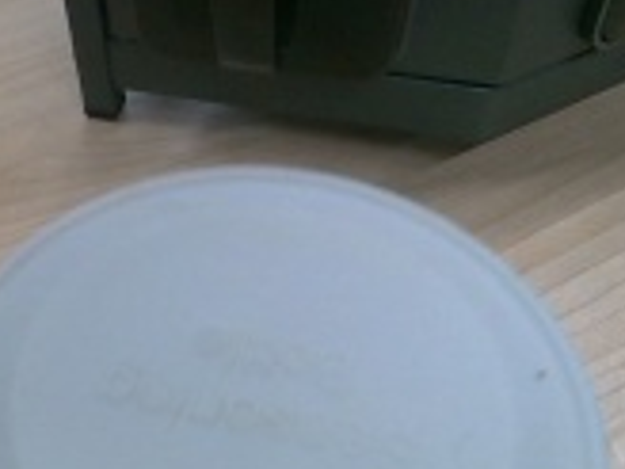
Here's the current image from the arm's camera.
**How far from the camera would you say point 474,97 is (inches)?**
~10.6 in

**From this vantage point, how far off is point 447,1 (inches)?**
~9.8 in

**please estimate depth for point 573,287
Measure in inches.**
~10.0 in

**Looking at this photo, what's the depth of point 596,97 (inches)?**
~12.4 in

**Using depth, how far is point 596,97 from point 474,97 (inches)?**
~2.7 in

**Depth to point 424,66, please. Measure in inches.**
~10.4 in

